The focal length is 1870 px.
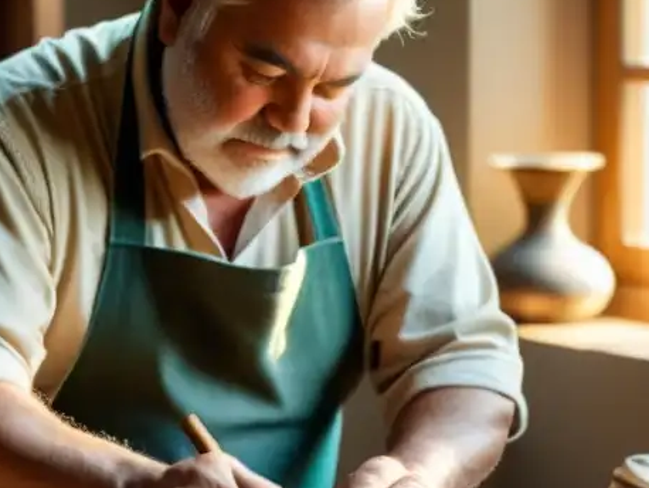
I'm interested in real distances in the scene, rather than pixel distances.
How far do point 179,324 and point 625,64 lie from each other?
158 cm

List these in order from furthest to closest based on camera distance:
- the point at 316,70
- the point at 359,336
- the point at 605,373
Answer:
the point at 605,373 > the point at 359,336 > the point at 316,70

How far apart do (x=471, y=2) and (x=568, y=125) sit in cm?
34

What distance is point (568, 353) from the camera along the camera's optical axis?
3.38 metres

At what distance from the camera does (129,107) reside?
2406 mm

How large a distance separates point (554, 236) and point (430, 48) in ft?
1.71

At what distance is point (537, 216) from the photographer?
3531 millimetres

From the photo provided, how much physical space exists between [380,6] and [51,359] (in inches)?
25.1

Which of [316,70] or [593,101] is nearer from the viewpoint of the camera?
[316,70]

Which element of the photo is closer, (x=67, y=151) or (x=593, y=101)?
(x=67, y=151)

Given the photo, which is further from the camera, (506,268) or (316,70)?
(506,268)

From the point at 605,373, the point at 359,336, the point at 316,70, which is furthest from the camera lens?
the point at 605,373

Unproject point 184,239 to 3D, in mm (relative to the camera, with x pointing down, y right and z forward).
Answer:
(-6, -181, 2418)

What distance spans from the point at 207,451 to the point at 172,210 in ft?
1.73

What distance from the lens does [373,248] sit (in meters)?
2.55

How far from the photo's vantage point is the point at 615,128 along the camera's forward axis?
3.76m

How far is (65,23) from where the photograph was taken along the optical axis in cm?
418

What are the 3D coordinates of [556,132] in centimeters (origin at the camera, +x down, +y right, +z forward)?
(-22, 47, 380)

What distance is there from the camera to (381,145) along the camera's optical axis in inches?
100

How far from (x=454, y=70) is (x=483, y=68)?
0.07 metres

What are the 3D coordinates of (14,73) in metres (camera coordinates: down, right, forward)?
(-0.22, -0.40, 2.41)

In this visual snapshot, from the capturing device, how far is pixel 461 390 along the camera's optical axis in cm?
245

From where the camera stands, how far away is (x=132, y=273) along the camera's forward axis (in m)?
2.39
